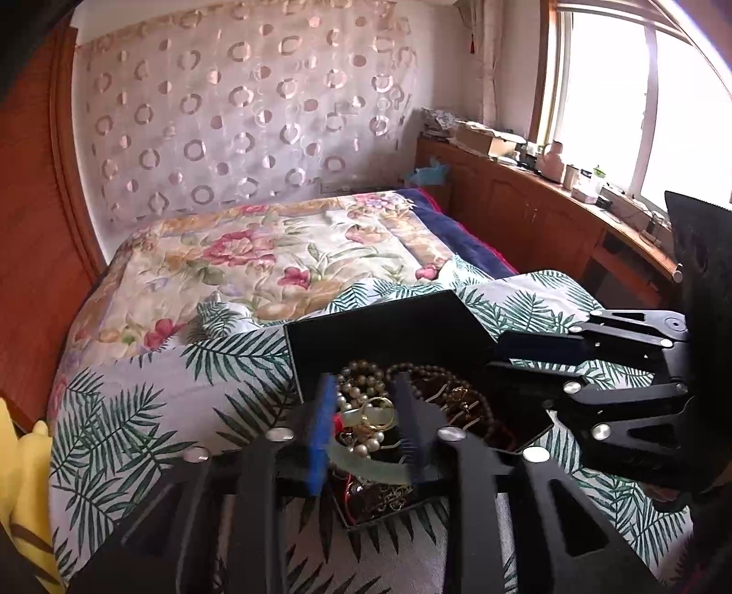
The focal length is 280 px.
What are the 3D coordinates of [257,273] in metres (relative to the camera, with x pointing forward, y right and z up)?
(0.779, -0.316, 0.111)

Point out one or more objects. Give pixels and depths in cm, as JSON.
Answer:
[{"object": "palm-leaf sheet", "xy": [151, 402], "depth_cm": 17.6}, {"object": "black box", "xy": [389, 333], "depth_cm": 20.6}]

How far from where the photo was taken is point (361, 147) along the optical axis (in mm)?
1745

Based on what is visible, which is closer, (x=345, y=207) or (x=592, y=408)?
(x=592, y=408)

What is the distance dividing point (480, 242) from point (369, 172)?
123.6 cm

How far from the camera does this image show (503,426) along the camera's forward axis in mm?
160

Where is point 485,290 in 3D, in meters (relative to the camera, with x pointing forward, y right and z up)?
(0.310, 0.141, 0.025)

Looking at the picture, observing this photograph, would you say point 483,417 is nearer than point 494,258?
Yes

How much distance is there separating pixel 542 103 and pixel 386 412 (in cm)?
205.0

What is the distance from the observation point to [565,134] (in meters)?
1.244

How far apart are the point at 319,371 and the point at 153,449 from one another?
0.490 ft

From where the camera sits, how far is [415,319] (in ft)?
0.676

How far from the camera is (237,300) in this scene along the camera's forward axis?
2.235 ft

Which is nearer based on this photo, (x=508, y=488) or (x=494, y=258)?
(x=508, y=488)

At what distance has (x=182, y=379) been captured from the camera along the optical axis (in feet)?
0.648

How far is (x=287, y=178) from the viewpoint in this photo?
5.686 ft

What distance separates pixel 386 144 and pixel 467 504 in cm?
214.3

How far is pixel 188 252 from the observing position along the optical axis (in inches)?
33.75
